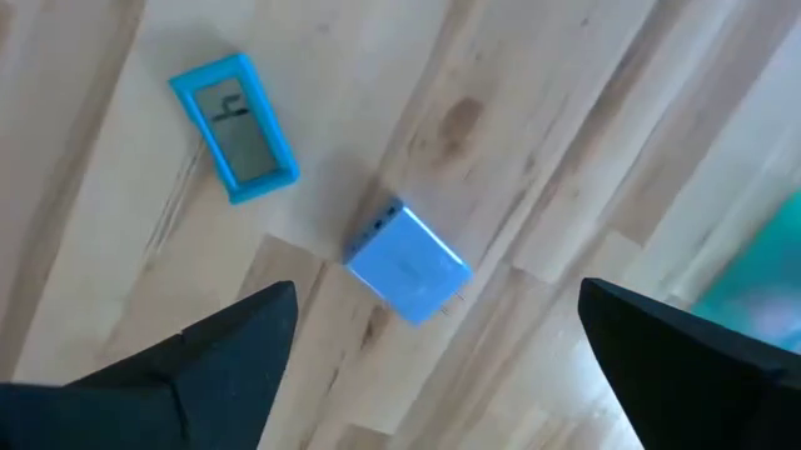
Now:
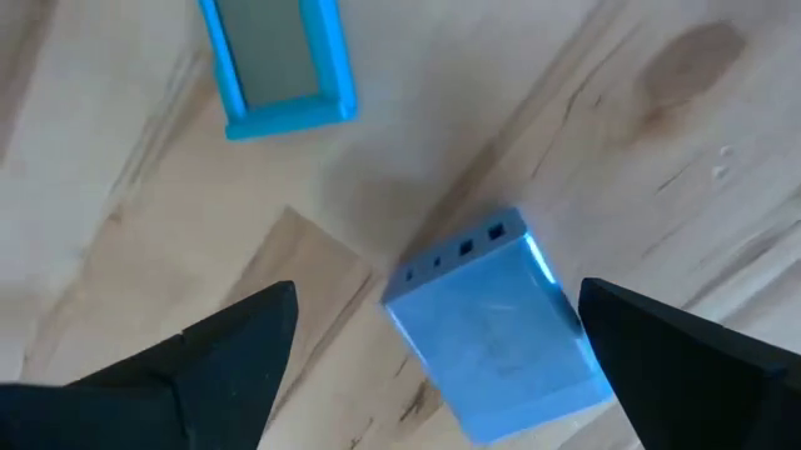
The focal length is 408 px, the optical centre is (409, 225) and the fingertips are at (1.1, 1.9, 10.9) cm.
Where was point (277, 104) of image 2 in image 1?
[254, 179]
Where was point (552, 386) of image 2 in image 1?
[442, 280]
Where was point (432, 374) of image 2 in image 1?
[378, 299]
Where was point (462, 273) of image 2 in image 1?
[381, 235]
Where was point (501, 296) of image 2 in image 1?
[406, 243]
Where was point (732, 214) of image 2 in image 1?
[502, 184]
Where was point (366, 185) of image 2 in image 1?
[311, 210]
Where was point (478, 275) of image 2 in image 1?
[389, 236]
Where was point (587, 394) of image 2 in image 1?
[458, 277]
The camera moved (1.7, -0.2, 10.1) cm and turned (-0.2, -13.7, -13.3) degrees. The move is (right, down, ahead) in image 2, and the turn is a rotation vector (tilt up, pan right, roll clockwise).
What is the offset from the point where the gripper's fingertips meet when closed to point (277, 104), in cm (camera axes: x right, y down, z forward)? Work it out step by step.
Same point in image 1: (254, 179)
Lens distortion: small
With the camera's turn undone = (254, 179) rotated by (0.2, 13.7, 13.3) degrees = (371, 158)
Shift in x = 371 − 277 = 94 px
Pixels from centre = 371 − 409 = -38 px
Depth = (focal length × move right − pixels from centre × move ahead) / shift = (408 × 1.7 − (-38) × 10.1) / 94 = (693.6 − (-383.8)) / 94 = 1077.4 / 94 = 11.5 cm
Right of the camera = (x − centre x) × depth / focal length = (277 − 409) × 11.5 / 408 = -3.7 cm
Down from the camera = (y − centre y) × depth / focal length = (104 − 225) × 11.5 / 408 = -3.4 cm
Offset = (right, down, depth) − fingertips = (-3.7, -3.4, 11.5) − (1.1, 1.9, 10.9) = (-4.8, -5.3, 0.6) cm
Would the fingertips close on that exact spot? no
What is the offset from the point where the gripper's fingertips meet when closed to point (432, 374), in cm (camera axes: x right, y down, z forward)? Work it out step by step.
Same point in image 1: (378, 299)
Lens distortion: small
With the camera's turn undone = (378, 299) rotated by (0.2, 13.7, 13.3) degrees = (459, 300)
Shift in y = 300 − 374 = -74 px
Pixels from centre = 300 − 225 = 75 px
Depth = (focal length × move down − pixels from centre × move ahead) / shift = (408 × (-0.2) − 75 × 10.1) / (-74) = (-81.6 − 757.5) / (-74) = -839.1 / (-74) = 11.3 cm
Right of the camera = (x − centre x) × depth / focal length = (432 − 409) × 11.3 / 408 = 0.6 cm
Down from the camera = (y − centre y) × depth / focal length = (374 − 225) × 11.3 / 408 = 4.1 cm
Offset = (right, down, depth) − fingertips = (0.6, 4.1, 11.3) − (1.1, 1.9, 10.9) = (-0.5, 2.2, 0.4) cm
Would the fingertips close on that exact spot? no
